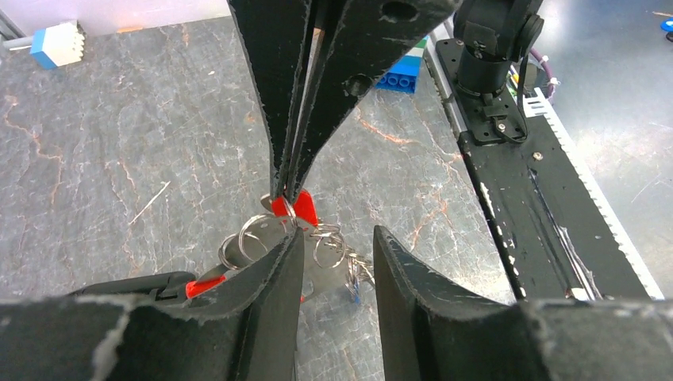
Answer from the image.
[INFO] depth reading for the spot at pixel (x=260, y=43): 90 millimeters
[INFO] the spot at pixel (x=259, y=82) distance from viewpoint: 104 millimeters
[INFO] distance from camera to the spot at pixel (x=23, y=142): 488 millimeters
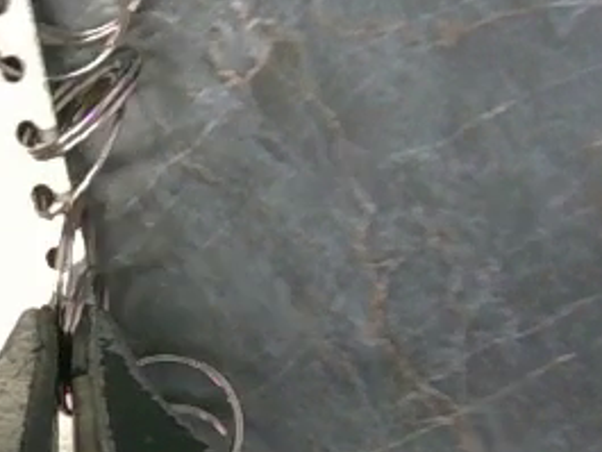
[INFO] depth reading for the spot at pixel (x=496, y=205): 156 millimeters
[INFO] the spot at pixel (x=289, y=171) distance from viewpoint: 154 millimeters
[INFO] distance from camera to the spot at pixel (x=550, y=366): 162 millimeters
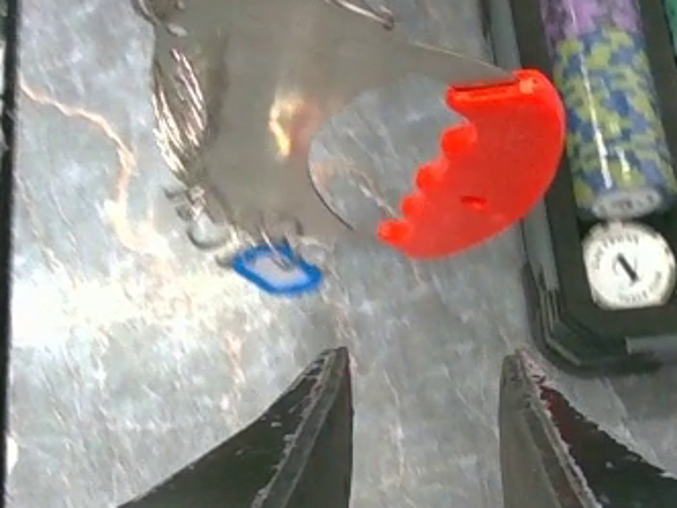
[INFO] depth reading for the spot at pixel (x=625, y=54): 330 millimeters
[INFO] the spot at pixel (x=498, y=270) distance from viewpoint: 380 millimeters
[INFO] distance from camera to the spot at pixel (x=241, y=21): 153 millimeters
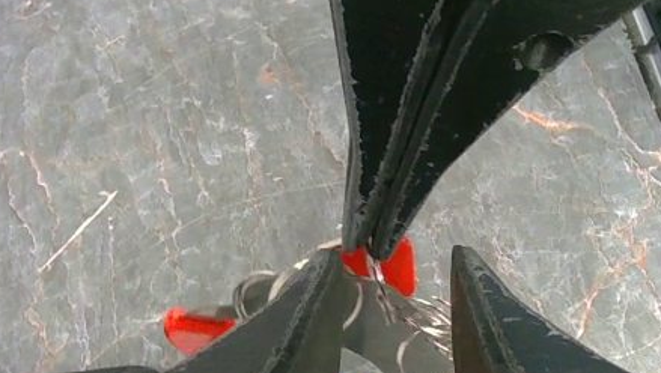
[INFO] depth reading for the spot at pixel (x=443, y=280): 380 millimeters
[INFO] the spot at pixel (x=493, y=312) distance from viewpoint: 101 millimeters
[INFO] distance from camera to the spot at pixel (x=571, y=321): 353 millimeters
